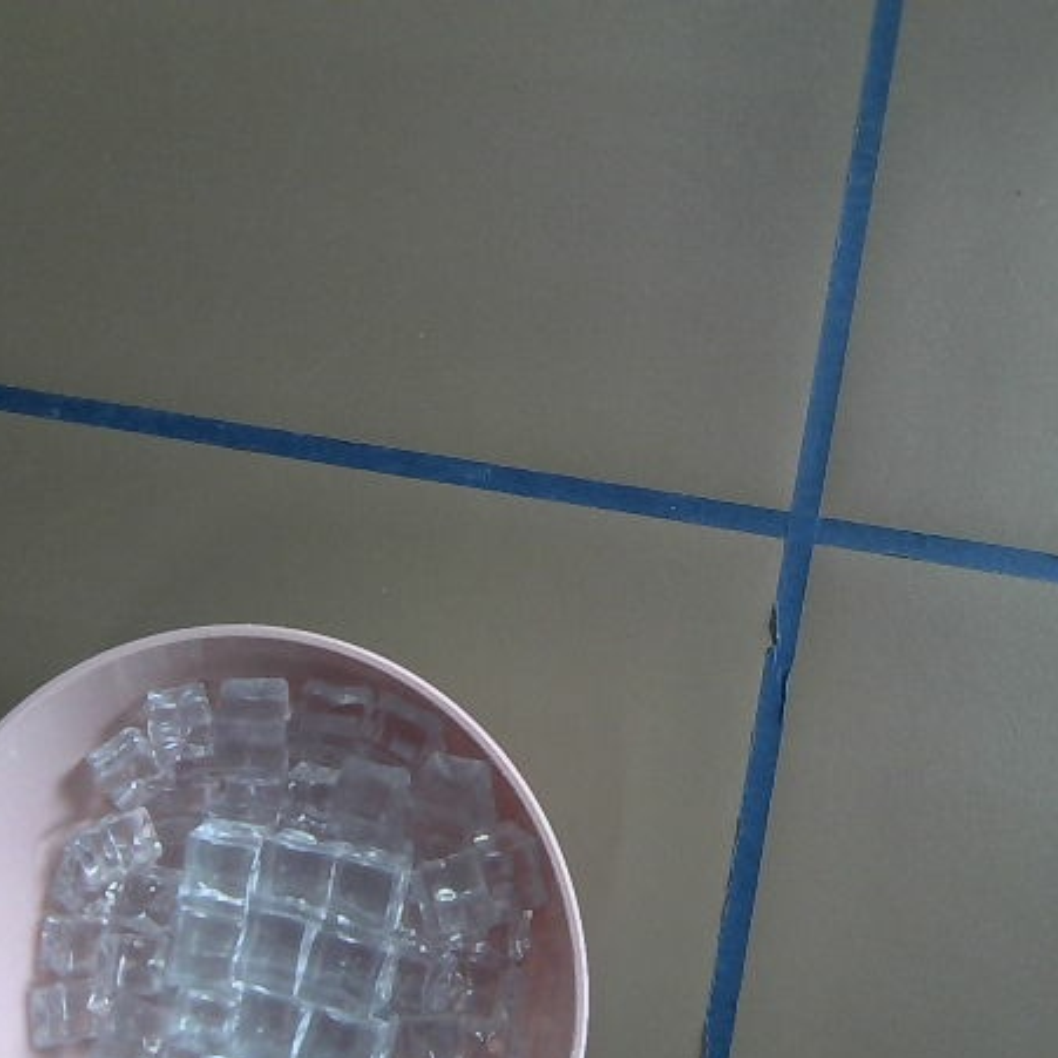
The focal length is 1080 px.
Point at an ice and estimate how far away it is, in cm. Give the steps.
Position in the image: (59, 1007)
Endpoints: (30, 1017), (90, 1009)
Apparent size = √((90 - 30)² + (1017 - 1009)²) = 61 px
Actual size ≈ 2.0 cm
Distance from the camera = focal length × actual size / apparent size = 1080 × 2.0 / 61 = 35.4 cm
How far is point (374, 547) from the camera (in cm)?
40.8
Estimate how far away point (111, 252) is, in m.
0.42
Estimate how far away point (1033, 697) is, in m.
0.39
